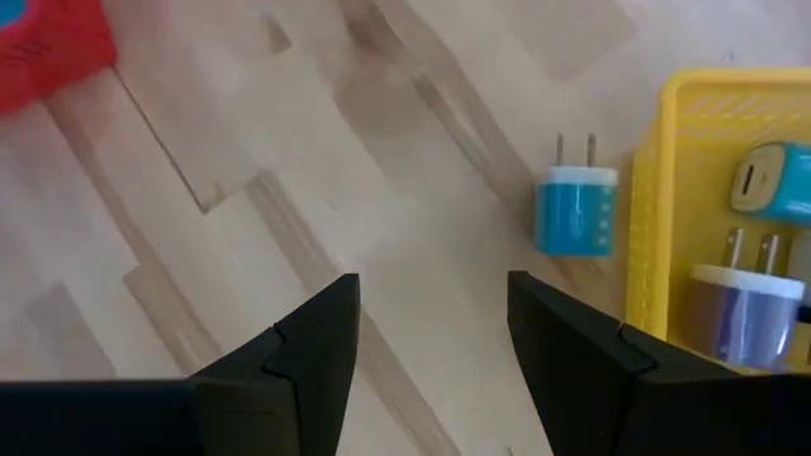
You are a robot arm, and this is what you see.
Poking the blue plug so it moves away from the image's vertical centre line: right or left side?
left
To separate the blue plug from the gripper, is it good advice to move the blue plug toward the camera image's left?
no
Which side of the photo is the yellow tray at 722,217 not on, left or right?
left
